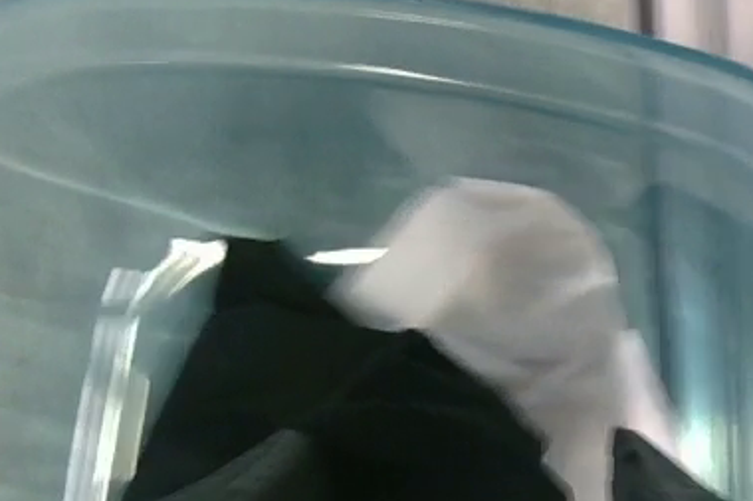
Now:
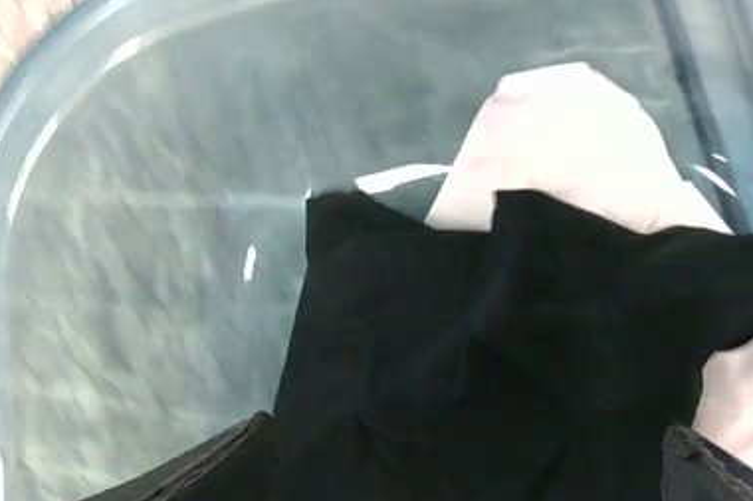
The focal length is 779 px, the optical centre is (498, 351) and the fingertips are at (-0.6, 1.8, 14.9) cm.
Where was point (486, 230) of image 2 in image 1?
[397, 329]
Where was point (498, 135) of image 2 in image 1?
[440, 239]
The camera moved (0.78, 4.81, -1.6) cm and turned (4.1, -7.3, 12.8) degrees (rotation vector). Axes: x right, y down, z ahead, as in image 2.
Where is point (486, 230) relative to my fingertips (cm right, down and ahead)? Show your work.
In image 1: (397, 329)
Lens distortion: small
With the camera's turn undone = (397, 329) rotated by (-4.1, 7.3, -12.8) degrees = (500, 396)
Shift in y = 396 - 230 = 166 px
Pixels from centre = 396 - 351 = 45 px
Depth = (focal length · move down - pixels from centre · move ahead) / shift = (779 · 4.81 - 45 · (-1.6)) / 166 = (3746.99 - (-72)) / 166 = 3818.99 / 166 = 23.0 cm
Right of the camera = (x - centre x) · depth / focal length = (486 - 498) · 23.0 / 779 = -0.4 cm
Down from the camera = (y - centre y) · depth / focal length = (230 - 351) · 23.0 / 779 = -3.6 cm
From the fingertips = (right, down, depth) - fingertips = (-0.4, -3.6, 23.0) - (-0.6, 1.8, 14.9) = (0.2, -5.4, 8.1) cm
Between the fingers? no
